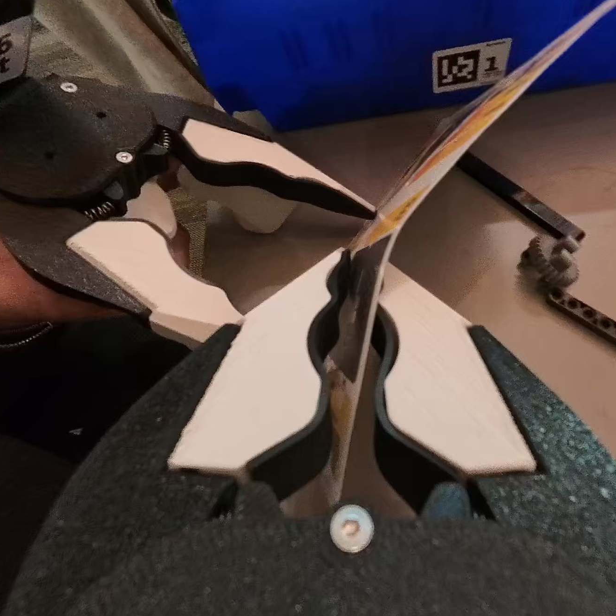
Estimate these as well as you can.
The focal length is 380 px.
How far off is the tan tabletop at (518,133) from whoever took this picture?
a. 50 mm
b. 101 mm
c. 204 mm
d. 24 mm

c.

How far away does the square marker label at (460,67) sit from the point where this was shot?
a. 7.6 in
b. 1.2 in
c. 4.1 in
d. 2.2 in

a.

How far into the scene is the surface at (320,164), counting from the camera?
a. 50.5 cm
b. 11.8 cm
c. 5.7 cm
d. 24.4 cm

d.

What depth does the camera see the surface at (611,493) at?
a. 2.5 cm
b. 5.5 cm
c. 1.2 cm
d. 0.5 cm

b.

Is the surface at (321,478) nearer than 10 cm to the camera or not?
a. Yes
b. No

b.

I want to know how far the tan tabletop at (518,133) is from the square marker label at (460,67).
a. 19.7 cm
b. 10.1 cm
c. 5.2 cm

c.

